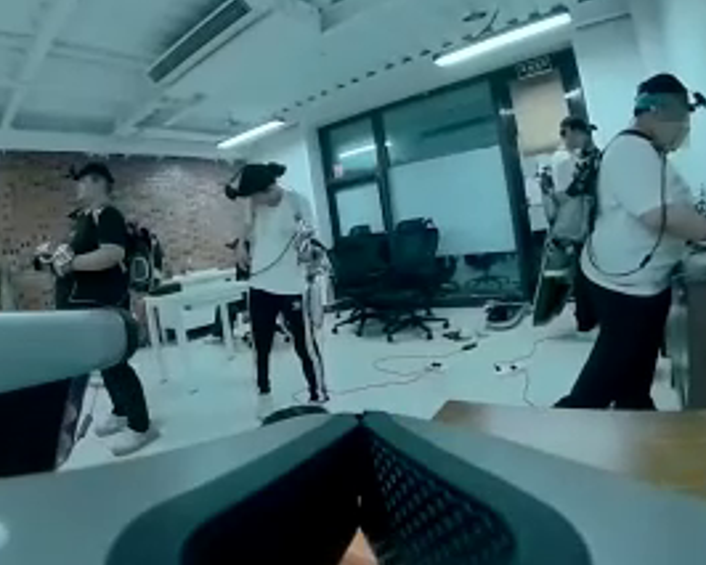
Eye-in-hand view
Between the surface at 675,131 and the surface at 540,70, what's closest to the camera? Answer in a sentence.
Out of the surface at 675,131 and the surface at 540,70, closest to the camera is the surface at 675,131.
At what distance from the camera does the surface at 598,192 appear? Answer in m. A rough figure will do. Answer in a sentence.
From the lens, the surface at 598,192 is about 1.3 m away.
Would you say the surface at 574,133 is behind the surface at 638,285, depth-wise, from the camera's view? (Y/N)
Y
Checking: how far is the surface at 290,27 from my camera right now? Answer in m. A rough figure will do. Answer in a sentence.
The depth of the surface at 290,27 is 2.5 m.
